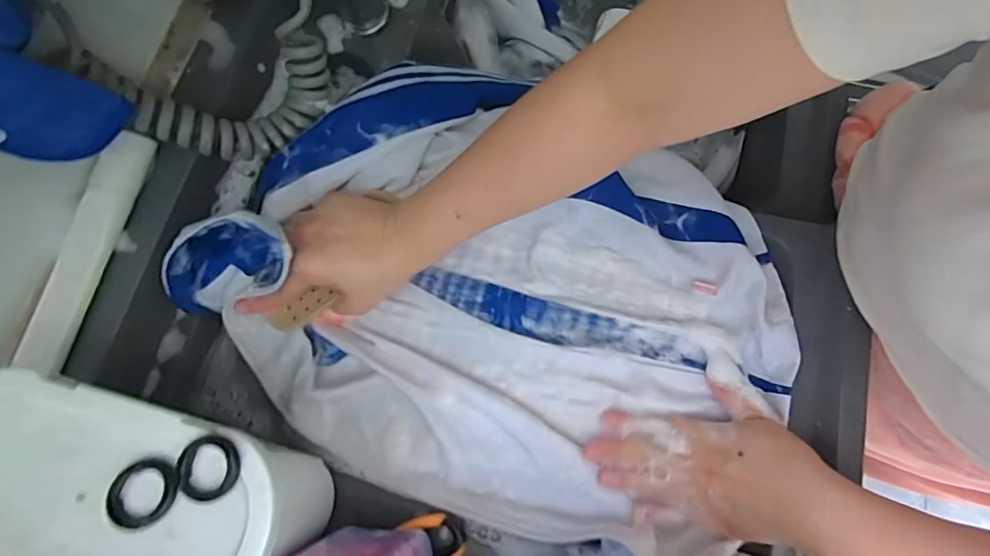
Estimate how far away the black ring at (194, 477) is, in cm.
28.5
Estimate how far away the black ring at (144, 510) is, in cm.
28.2
